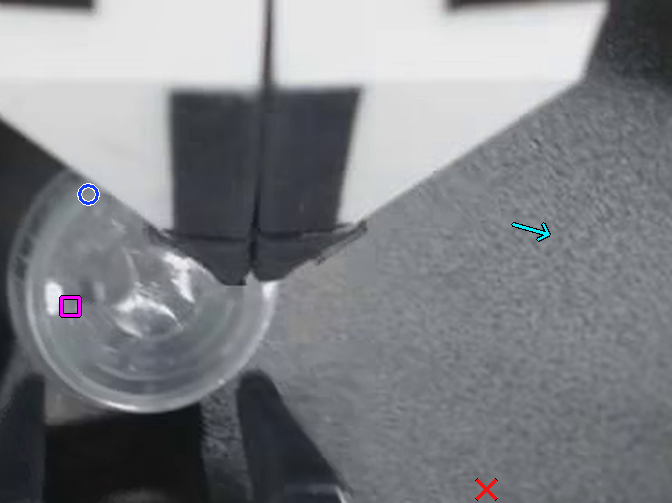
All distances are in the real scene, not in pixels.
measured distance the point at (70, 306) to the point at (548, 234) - 0.121 meters.
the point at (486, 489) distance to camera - 0.278 meters.
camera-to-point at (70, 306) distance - 0.191 meters.
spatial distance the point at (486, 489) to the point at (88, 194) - 0.139 meters.
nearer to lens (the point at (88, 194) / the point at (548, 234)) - The point at (88, 194).
